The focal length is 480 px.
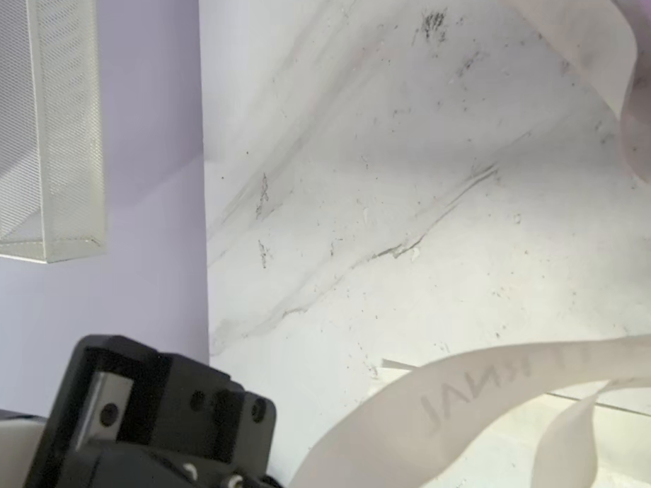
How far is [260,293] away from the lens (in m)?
0.50

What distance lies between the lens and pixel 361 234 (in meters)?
0.35

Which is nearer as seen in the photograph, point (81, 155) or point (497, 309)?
point (497, 309)

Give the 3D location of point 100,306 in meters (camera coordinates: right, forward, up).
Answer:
(-0.294, 0.624, -0.077)

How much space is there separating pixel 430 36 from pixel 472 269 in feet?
0.42

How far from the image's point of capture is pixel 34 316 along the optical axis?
1.914ft

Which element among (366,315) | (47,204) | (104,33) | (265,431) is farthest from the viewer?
(104,33)

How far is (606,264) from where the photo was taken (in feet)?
0.67

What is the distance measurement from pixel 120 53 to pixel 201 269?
0.924ft

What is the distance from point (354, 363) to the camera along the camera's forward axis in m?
0.36

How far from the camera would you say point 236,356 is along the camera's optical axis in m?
0.57

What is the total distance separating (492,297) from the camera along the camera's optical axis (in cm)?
25.4

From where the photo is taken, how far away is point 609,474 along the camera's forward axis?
20.6 centimetres

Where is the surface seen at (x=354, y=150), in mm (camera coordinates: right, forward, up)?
(21, 349, 64)

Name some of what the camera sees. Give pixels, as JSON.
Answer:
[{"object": "cream printed ribbon", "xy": [506, 373]}]

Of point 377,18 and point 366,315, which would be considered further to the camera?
point 366,315

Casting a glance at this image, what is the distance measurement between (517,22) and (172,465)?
0.23 m

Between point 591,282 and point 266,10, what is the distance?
36.7 centimetres
